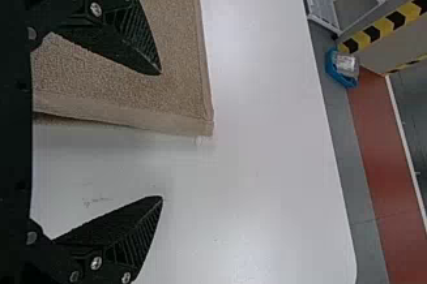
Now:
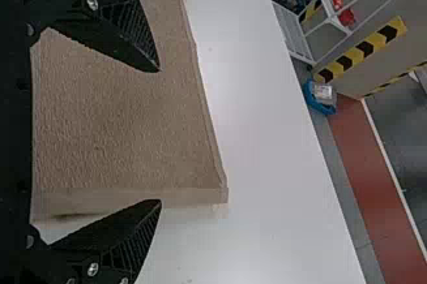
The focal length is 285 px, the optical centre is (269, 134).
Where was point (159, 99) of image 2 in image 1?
[151, 23]
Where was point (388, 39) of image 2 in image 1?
[423, 11]
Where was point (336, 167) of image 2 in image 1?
[349, 141]
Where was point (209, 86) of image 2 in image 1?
[209, 21]
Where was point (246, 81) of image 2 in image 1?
[251, 23]
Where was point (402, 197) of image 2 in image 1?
[415, 179]
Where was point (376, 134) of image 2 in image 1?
[397, 114]
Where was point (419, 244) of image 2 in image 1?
[425, 227]
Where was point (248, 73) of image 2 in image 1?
[255, 16]
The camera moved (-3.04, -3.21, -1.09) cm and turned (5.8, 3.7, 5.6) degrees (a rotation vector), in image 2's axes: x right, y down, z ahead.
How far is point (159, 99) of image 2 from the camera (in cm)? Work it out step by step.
Same point in image 1: (151, 23)
Lens distortion: small
Without the rotation = (151, 23) rotated by (-5.8, -3.7, -5.6) degrees = (124, 65)
Disparity in x = 124 - 159 = -35 px
Pixels from centre = 124 - 269 = -145 px
Depth = (focal length * move right - pixels from centre * move ahead) / disparity = (285 * (-3.04) - (-145) * (-1.09)) / (-35) = (-866.4 - 158.05) / (-35) = -1024.45 / (-35) = 29.3 cm
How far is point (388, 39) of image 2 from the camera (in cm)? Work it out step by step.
Same point in image 1: (423, 11)
Lens distortion: small
Without the rotation = (423, 11) rotated by (-5.8, -3.7, -5.6) degrees = (384, 35)
Disparity in x = 384 - 388 = -4 px, too small to triangulate
Depth ~ 205.6 cm
